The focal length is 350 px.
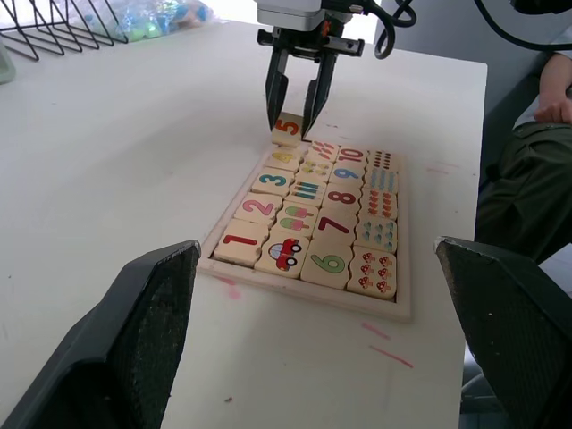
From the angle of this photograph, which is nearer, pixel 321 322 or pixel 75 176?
pixel 321 322

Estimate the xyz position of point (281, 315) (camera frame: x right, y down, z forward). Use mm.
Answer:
(-2, 55, 190)

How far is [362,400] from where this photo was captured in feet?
0.52

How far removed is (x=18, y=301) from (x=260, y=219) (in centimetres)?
14.4

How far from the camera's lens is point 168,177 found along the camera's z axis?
0.28 m

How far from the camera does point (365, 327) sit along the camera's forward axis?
0.620 ft

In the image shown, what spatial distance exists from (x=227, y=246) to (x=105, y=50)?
50.0cm

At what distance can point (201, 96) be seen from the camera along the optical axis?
1.407ft

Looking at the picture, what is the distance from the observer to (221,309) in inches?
7.49

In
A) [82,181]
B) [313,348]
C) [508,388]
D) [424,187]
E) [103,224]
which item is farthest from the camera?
[424,187]

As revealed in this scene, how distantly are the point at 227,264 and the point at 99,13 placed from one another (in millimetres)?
617

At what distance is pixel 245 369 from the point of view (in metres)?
0.17

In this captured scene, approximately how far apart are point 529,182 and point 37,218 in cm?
89.5

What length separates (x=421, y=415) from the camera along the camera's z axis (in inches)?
6.10

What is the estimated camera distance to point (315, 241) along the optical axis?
23.2 centimetres

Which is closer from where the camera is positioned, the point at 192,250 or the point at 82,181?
the point at 192,250

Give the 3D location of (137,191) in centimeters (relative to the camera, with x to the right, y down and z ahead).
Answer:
(-11.2, -1.6, 26.6)

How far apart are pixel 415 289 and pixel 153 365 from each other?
0.588 feet

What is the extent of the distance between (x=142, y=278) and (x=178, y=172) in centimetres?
23.5

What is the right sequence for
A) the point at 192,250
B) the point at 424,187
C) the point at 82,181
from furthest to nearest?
the point at 424,187 → the point at 82,181 → the point at 192,250

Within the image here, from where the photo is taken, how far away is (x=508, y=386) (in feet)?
0.23

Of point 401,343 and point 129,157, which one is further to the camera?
point 129,157

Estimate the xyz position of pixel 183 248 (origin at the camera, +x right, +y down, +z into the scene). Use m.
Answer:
(-0.026, 0.009, 0.089)
